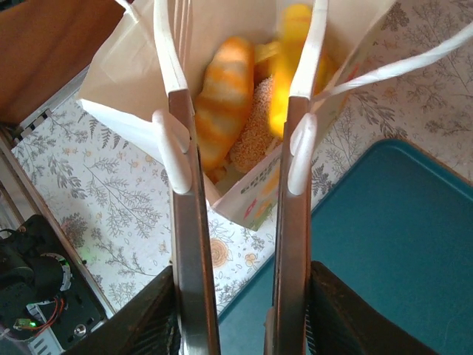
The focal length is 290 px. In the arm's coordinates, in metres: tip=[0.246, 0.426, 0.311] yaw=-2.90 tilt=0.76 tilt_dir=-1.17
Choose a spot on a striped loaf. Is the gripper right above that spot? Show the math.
Striped loaf: at (225, 89)
Spot straight below the gripper: (276, 265)
Gap right in the image: about -0.033 m
Gap up in the image: about 0.156 m
Image right, in the arm's axes = (cos(yaw), sin(yaw)) = (cos(-2.90), sin(-2.90)) = (-0.971, -0.239)
Image up, in the arm's axes = (-sin(yaw), cos(yaw)) = (0.239, -0.971)
Move = gap right * image right + gap up * image up = -0.033 * (-0.971, -0.239) + 0.156 * (0.239, -0.971) = (0.069, -0.144) m
New position = tip + move = (0.246, 0.426) + (0.069, -0.144) = (0.315, 0.282) m
Distance to move = sqrt(0.069^2 + (-0.144)^2) = 0.160 m
Lined up (within 0.02 m)? 0.160 >= 0.02, so no
